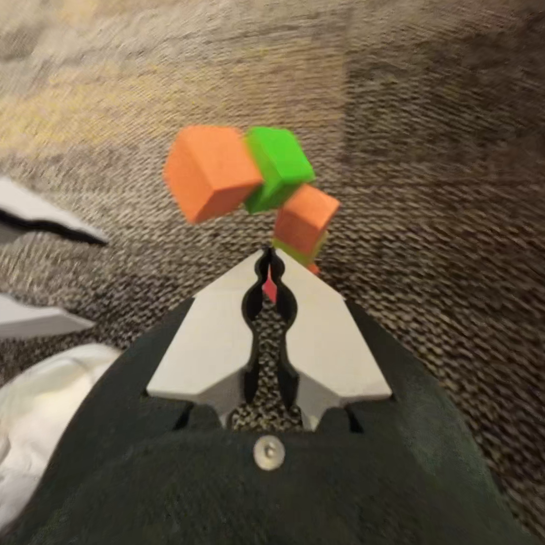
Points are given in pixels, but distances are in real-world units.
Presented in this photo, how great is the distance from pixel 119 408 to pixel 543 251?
0.285 meters

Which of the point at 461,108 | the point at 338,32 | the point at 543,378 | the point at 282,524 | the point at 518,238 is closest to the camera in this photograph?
the point at 282,524

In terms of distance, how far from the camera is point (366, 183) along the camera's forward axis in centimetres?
24.8

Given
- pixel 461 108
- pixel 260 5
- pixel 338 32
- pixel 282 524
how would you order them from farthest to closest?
pixel 260 5 → pixel 338 32 → pixel 461 108 → pixel 282 524

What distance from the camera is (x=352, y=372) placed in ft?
0.227

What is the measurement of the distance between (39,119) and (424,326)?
550 mm

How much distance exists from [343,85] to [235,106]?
0.407 ft

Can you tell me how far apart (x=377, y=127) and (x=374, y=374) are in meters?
0.271

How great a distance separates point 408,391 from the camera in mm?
65

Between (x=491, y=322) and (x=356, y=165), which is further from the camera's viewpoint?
(x=356, y=165)

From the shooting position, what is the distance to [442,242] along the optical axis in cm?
21.8

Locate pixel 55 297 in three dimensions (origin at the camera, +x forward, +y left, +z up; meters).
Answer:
(0.275, 0.231, -0.027)

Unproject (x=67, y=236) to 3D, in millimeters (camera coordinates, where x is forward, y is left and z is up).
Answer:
(174, 138, 24)

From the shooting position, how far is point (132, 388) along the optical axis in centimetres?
6.5

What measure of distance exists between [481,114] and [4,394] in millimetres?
475

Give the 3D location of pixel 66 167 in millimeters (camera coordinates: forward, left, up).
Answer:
(332, 264, 135)

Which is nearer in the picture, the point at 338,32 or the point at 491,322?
the point at 491,322

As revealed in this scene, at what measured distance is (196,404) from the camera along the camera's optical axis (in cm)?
6.2

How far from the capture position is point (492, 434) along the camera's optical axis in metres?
0.175

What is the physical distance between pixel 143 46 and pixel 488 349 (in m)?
0.547

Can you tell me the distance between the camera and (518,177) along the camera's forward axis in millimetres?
222

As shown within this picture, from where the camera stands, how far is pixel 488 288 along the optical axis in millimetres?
201

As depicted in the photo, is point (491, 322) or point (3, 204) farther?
point (491, 322)
